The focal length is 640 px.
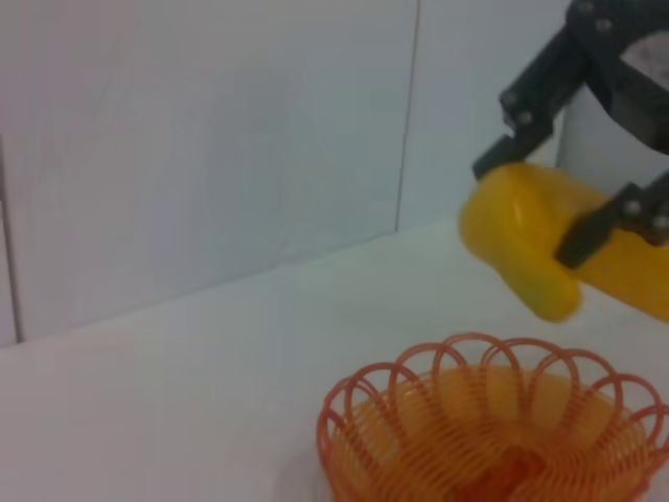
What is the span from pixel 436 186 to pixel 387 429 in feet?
1.466

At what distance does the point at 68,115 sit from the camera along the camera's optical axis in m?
0.385

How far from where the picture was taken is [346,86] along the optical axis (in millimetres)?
548

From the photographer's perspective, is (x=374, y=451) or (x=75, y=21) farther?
(x=75, y=21)

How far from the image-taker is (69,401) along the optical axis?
35.5 centimetres

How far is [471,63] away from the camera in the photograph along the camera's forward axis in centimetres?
67.6

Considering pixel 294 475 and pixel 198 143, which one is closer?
pixel 294 475

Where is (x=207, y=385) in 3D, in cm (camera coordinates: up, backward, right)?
(-7.7, -37.7, -7.1)

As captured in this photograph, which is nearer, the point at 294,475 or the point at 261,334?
the point at 294,475

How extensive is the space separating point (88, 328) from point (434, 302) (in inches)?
10.16

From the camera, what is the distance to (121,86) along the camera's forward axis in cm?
40.3

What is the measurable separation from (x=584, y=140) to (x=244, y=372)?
66.1 centimetres

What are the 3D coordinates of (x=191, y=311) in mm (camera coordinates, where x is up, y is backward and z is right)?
(-42, -468, -100)

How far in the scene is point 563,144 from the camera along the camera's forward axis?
889 mm

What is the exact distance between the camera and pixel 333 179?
1.882 feet

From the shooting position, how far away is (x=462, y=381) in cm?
32.7

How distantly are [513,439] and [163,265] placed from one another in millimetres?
274
